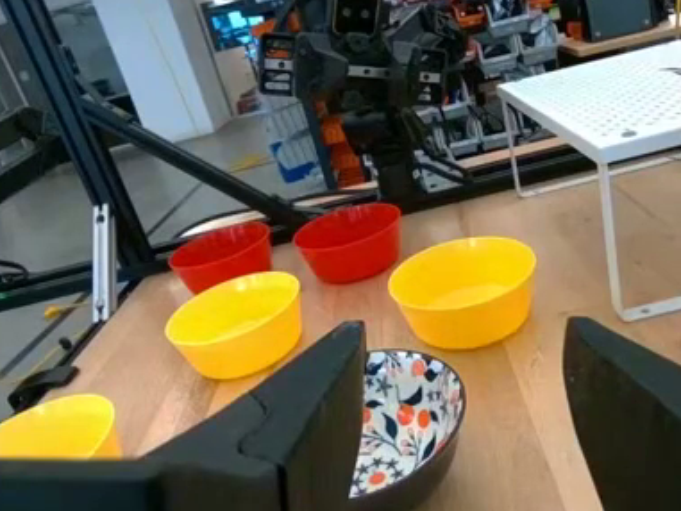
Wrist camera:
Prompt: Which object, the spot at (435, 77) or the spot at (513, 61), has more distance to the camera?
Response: The spot at (513, 61), it's more distant.

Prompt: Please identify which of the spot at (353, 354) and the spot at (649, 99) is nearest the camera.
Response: The spot at (353, 354) is the nearer one.

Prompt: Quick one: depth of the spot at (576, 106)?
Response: 46.9 cm from the camera.

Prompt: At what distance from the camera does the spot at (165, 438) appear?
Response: I'd estimate 45.0 cm.

